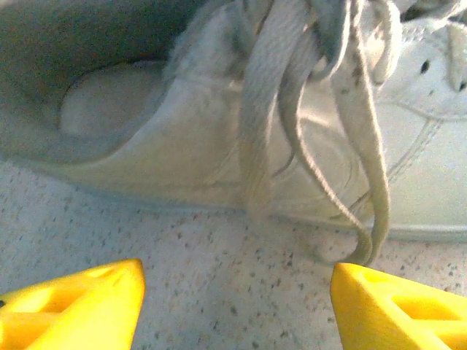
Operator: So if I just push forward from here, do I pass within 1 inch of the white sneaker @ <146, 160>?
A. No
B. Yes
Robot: A.
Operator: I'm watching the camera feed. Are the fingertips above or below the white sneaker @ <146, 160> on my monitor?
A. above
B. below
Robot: B.
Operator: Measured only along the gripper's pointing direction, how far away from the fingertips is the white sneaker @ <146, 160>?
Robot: 0.6 centimetres
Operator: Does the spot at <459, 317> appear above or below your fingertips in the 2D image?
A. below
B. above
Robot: A.
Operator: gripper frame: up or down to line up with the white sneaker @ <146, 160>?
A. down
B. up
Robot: B.
